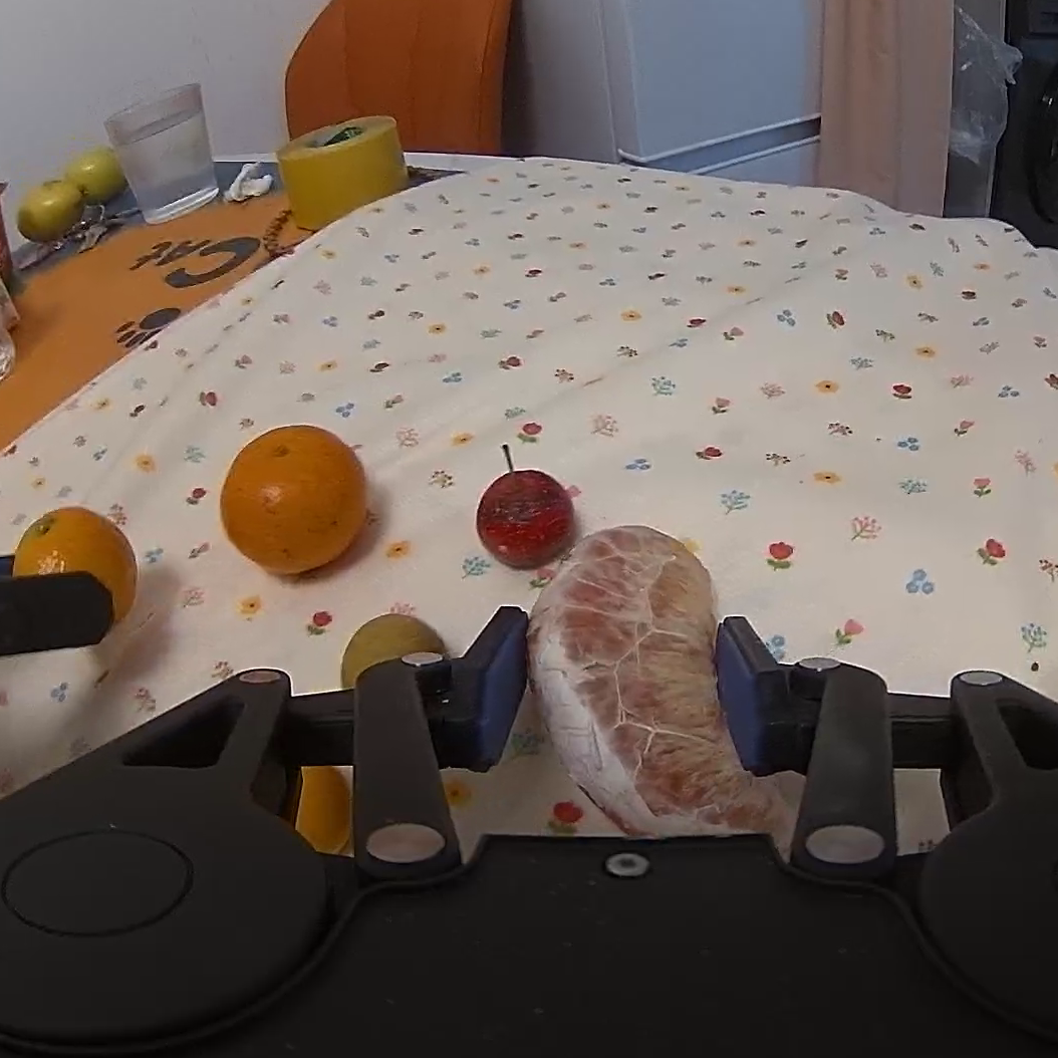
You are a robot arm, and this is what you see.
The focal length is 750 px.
Going straight from the red fruit at (x=524, y=513) to the orange at (x=295, y=490) covers 6 centimeters.
The range from the camera to the orange at (x=295, y=490) is 18 centimeters.
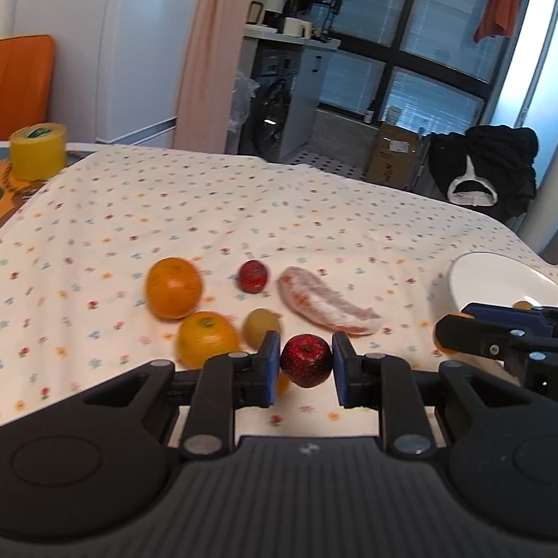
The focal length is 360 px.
Going straight from the plate at (x=478, y=277) to the glossy small red apple at (x=251, y=275) covers 23 centimeters.
The range from the camera to the glossy small red apple at (x=251, y=275) is 27 centimeters.
